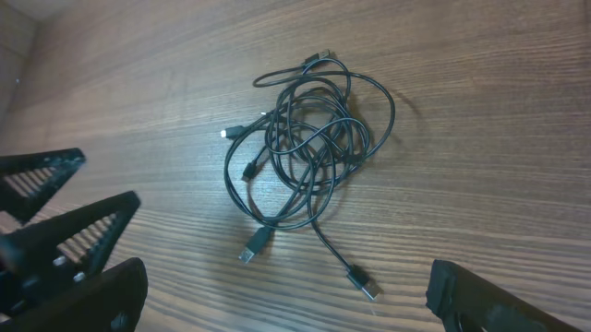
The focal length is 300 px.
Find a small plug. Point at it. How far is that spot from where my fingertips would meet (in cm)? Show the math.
Where the fingertips would meet: pixel (291, 275), depth ≈ 9.5 cm
Small plug: pixel (357, 276), depth ≈ 25.8 cm
Forward = object depth - fingertip depth = 25.8 - 9.5 = 16.3 cm
Right of the fingertips ≈ 5.7 cm
Down from the fingertips ≈ 6.1 cm
Straight-line distance = sqrt(forward^2 + right^2 + down^2) = sqrt(16.3^2 + 5.7^2 + 6.1^2) = 18.3 cm
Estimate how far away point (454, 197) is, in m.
0.24
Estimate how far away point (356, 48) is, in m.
0.32
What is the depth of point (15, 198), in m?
0.25
